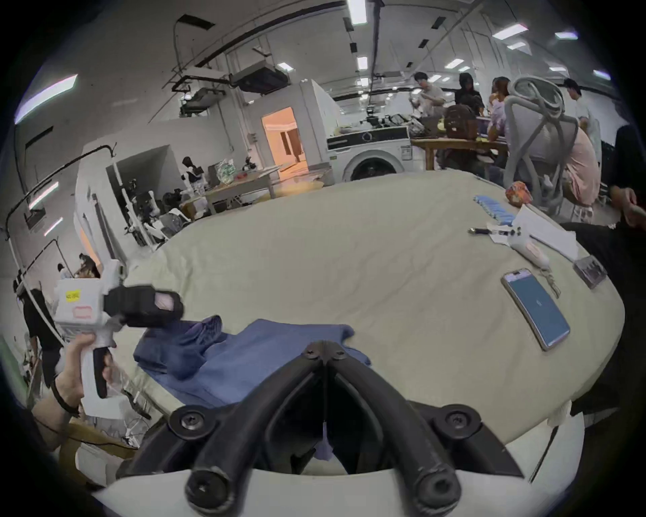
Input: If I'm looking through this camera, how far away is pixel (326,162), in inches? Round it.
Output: 223
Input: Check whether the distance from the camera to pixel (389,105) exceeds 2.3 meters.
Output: Yes.
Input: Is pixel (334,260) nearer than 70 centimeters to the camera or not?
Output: Yes.
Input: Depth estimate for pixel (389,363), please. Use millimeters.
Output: 198
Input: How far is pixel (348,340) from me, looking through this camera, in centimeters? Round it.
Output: 24
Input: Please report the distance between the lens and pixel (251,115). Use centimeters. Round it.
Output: 486
